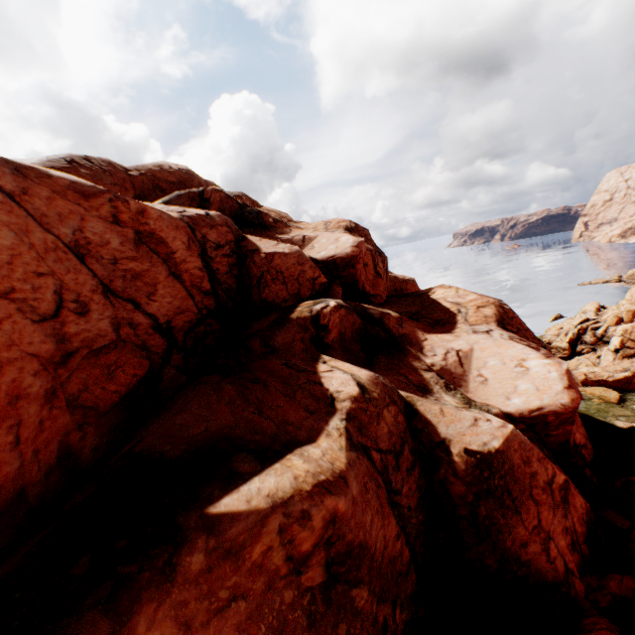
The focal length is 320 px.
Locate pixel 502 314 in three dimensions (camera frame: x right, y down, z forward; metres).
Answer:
(13.04, -0.24, 22.38)

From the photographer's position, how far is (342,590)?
7.74 meters

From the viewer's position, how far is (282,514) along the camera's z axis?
6980 mm

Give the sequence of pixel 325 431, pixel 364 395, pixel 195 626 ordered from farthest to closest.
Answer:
pixel 364 395 > pixel 325 431 > pixel 195 626

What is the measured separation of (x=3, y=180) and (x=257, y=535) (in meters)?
14.8

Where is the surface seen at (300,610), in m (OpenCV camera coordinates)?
(-0.37, 6.33, 6.85)

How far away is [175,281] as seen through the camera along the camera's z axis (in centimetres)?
1694

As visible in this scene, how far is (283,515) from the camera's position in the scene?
22.9 feet

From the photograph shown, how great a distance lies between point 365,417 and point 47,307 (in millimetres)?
11967

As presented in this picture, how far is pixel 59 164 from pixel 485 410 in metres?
30.9

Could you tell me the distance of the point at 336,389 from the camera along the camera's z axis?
1271 cm

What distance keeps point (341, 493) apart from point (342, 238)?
2090 centimetres

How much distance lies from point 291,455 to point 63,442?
704 cm

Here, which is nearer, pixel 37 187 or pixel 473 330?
pixel 37 187

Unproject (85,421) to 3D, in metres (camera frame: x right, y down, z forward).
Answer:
(-7.74, 3.46, 10.61)

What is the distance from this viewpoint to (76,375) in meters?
11.0

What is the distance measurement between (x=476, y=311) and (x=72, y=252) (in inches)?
920

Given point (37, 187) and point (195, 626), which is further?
point (37, 187)

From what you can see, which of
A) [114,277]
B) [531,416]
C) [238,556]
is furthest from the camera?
[531,416]

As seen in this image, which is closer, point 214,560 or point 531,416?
point 214,560

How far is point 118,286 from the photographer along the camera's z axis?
563 inches

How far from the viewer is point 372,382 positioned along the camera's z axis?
13.5 metres

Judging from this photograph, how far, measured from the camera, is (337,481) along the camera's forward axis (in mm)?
8297
